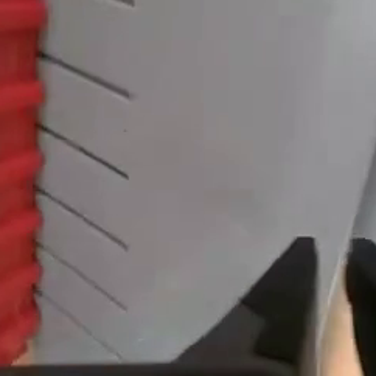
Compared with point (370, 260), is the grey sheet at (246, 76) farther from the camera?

Yes

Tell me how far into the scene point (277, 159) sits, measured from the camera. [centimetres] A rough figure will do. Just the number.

15

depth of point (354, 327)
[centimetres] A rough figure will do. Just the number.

9

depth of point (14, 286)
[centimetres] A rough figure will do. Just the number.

22

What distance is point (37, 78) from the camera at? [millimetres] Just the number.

198

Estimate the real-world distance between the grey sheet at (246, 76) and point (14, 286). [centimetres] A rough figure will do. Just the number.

13

